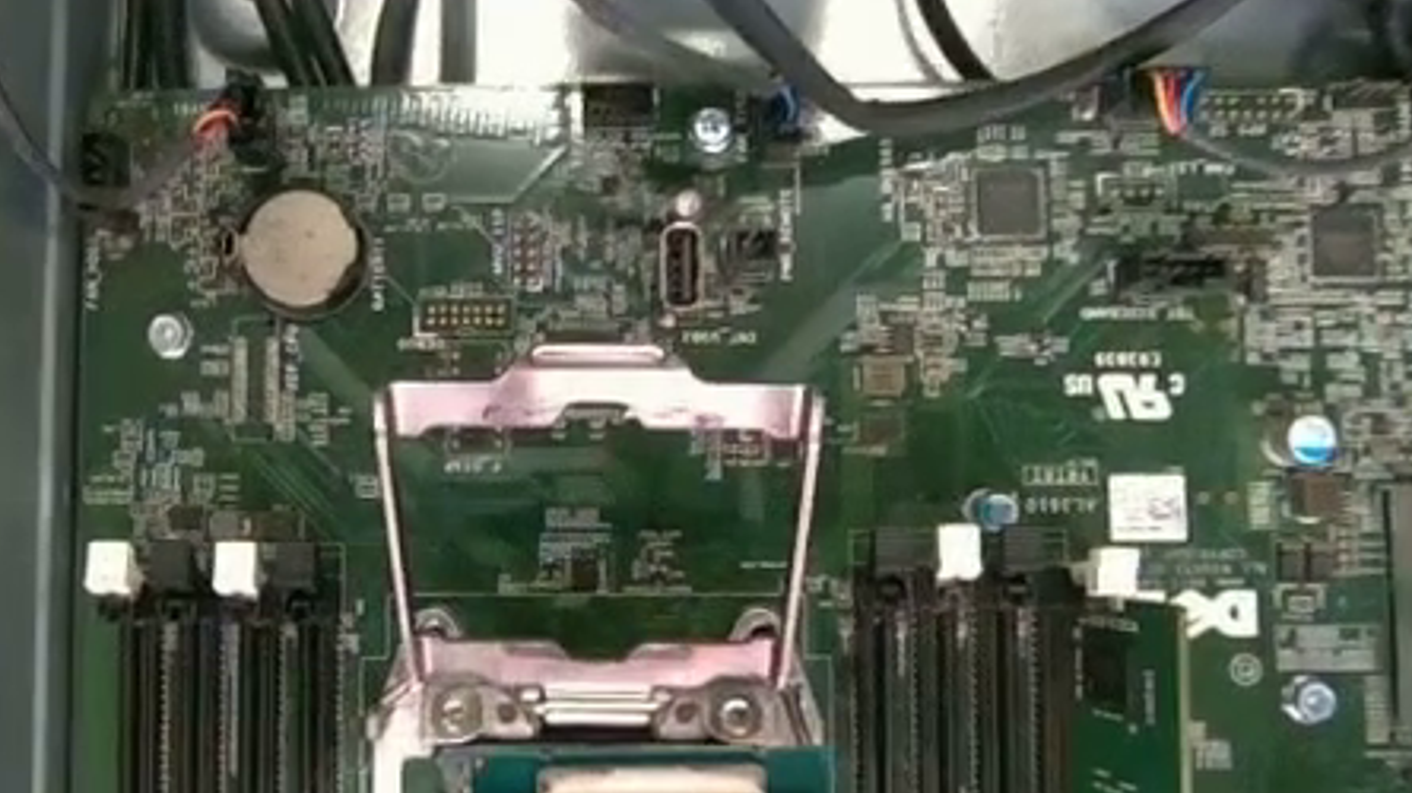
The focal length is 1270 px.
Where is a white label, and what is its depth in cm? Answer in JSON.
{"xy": [1143, 502], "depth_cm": 21.4}
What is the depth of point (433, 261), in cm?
22.0
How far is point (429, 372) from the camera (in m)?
0.22
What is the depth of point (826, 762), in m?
0.17
